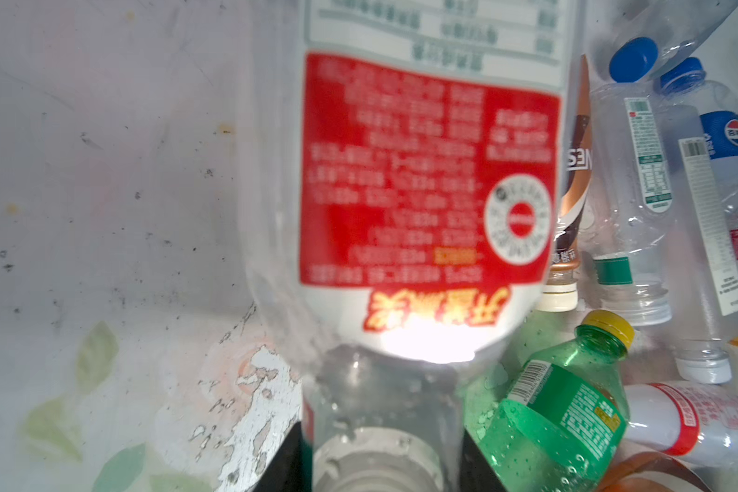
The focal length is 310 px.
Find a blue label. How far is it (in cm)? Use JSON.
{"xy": [722, 124], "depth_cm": 26.9}
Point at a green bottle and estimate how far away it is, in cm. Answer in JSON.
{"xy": [552, 437], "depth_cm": 17.2}
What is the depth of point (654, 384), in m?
0.244
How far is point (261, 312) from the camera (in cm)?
18.0
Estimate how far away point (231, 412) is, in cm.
17.4
